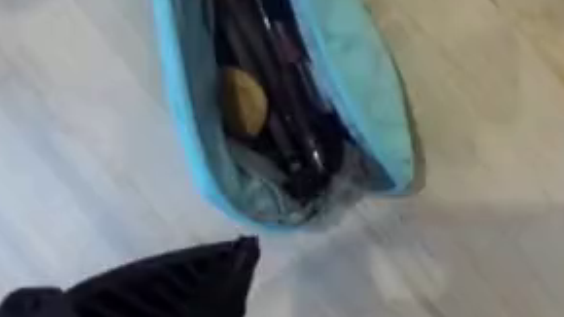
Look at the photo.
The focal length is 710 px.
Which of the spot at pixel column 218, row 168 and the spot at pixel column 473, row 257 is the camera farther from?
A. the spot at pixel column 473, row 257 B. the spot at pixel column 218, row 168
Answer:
A
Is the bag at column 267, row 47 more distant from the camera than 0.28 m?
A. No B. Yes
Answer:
B
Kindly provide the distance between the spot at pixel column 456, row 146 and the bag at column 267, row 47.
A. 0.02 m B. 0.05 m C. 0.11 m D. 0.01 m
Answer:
C
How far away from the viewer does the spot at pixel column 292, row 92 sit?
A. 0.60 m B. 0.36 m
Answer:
B
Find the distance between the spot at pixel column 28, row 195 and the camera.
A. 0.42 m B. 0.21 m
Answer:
A
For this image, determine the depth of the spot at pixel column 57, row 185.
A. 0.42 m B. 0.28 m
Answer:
A
